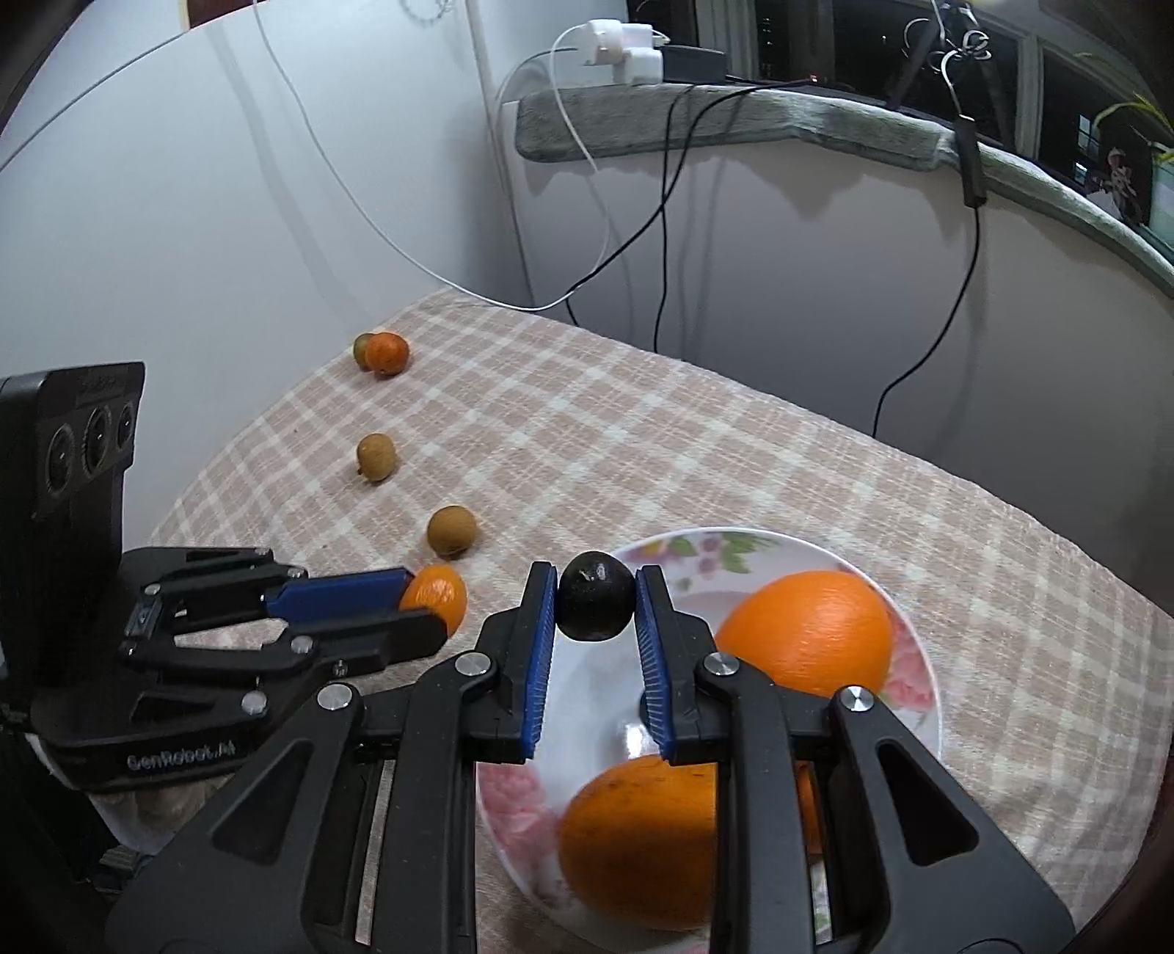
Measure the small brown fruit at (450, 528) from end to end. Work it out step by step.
Physical size ≈ 2.5 cm
Endpoints: (436, 512), (467, 548)
Size in pixels = √((467 - 436)² + (548 - 512)²) = 48 px
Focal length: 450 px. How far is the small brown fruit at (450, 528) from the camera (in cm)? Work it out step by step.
Depth = focal length × physical size / size in pixels = 450 × 2.5 / 48 = 23.4 cm
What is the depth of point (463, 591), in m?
0.152
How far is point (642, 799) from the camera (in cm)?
9.1
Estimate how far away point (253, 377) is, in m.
0.334
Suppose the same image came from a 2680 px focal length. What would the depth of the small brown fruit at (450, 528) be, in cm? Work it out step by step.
Depth = focal length × physical size / size in pixels = 2680 × 2.5 / 48 = 139.6 cm
